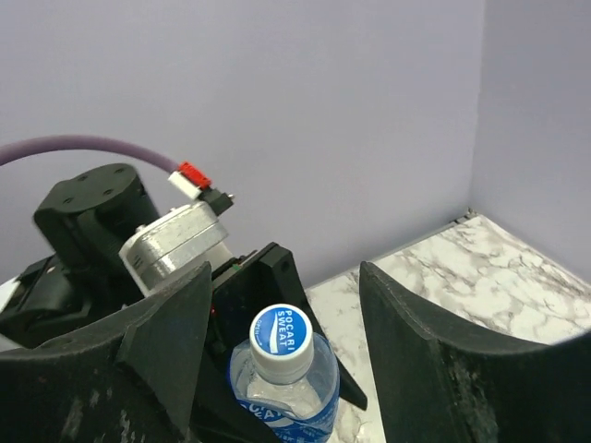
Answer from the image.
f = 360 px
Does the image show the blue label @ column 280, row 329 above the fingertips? Nope.
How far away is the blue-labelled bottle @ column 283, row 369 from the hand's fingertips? Approximately 54 millimetres.
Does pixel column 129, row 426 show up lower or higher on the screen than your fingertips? Lower.
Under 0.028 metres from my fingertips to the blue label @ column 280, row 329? nope
